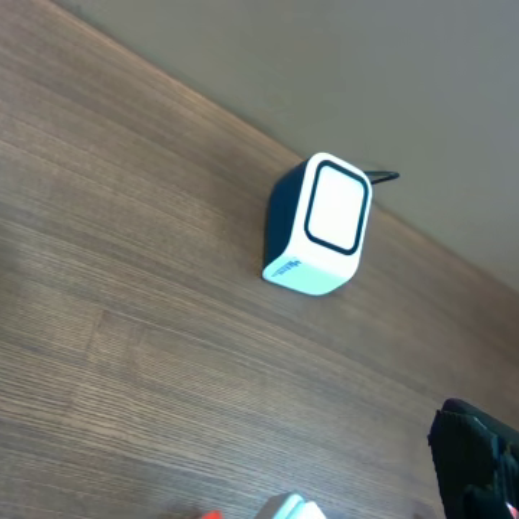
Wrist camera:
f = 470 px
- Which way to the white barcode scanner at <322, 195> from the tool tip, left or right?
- Right.
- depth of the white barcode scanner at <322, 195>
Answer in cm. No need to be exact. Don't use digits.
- Forty-six centimetres.
